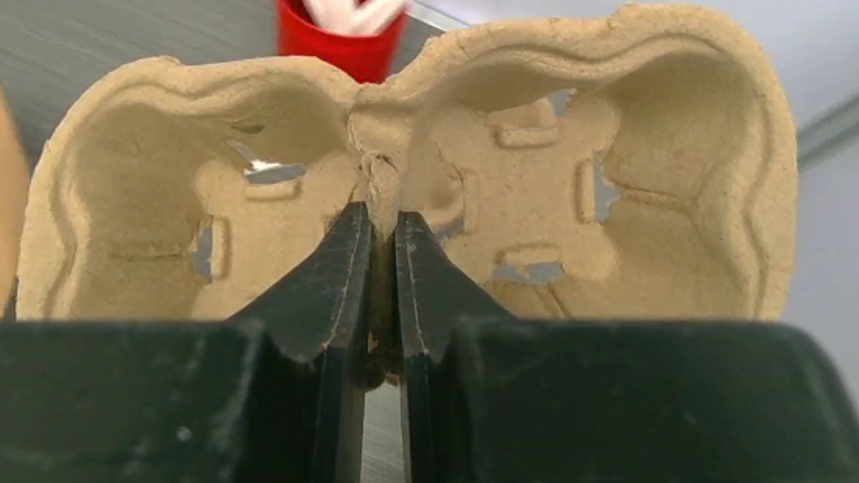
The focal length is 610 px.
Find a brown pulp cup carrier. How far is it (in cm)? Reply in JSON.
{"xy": [677, 120], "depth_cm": 15.8}
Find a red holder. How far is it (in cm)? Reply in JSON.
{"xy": [365, 58], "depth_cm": 48.7}
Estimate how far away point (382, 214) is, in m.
0.132
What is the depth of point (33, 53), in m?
0.571
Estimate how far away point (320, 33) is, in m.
0.460
